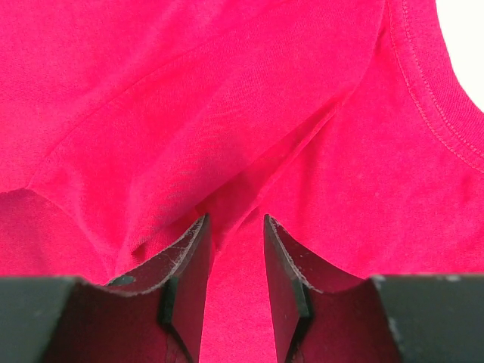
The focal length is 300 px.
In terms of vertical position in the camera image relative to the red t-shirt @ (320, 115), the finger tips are further down.
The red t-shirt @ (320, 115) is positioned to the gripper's right.
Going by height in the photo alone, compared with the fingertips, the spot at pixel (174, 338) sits lower.
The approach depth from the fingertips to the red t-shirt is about 50 millimeters.
